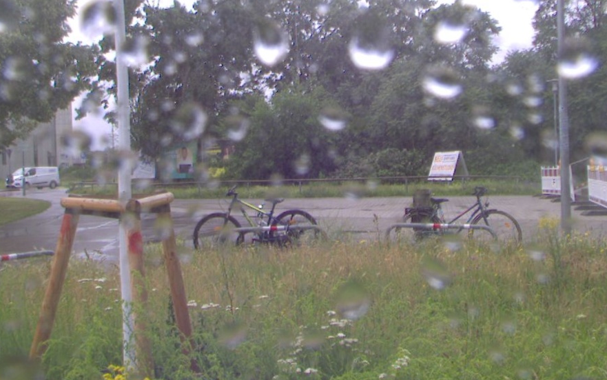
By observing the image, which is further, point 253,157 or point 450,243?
point 253,157

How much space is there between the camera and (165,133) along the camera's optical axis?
163 ft

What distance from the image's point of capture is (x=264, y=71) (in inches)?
2613

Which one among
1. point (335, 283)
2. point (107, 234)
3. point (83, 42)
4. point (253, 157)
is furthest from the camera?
point (253, 157)

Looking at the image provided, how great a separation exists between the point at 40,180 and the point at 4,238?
49620mm

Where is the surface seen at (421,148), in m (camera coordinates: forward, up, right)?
(44.26, 2.60, 7.70)

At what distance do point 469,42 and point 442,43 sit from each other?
12.5 ft

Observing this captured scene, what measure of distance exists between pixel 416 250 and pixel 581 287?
267 cm

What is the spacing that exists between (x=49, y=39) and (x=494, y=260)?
75.4ft

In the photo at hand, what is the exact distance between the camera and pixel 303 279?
6744 millimetres

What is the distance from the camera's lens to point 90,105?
47560 mm

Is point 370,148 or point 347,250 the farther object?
point 370,148

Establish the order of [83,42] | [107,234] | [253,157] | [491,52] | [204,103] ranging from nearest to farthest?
[107,234] → [83,42] → [253,157] → [491,52] → [204,103]

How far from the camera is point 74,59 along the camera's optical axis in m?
28.9

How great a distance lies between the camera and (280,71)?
213 ft

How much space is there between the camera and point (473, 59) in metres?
47.7

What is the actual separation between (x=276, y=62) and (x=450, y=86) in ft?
105

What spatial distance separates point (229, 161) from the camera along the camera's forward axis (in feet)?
143

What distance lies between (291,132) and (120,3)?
3987 centimetres

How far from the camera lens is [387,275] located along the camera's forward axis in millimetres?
6871

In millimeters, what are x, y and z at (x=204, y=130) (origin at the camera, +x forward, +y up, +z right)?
(52226, 4447, -7641)

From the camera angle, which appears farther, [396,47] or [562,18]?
[396,47]

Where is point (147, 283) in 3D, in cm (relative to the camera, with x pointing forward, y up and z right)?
(668, -88, -154)
